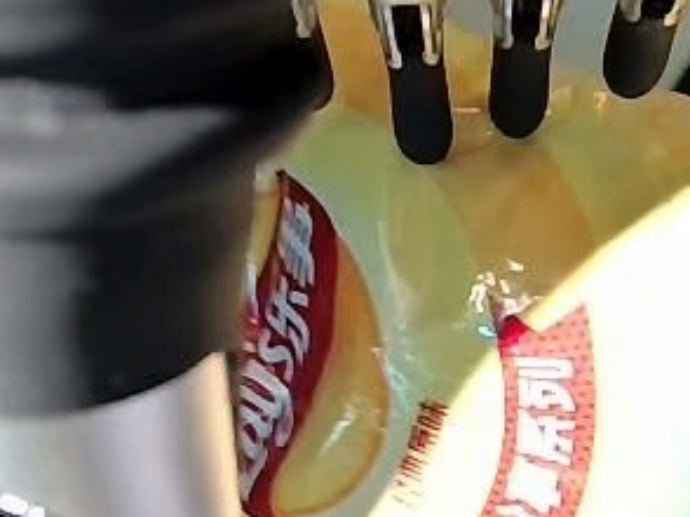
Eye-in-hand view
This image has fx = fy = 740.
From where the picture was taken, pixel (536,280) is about 157 millimeters away.
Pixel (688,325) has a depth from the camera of 148 millimeters.
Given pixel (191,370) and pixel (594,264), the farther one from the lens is pixel (594,264).
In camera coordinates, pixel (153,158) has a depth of 54 millimeters.
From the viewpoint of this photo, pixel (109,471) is 67 millimeters away.
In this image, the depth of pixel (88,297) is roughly 58 millimeters.
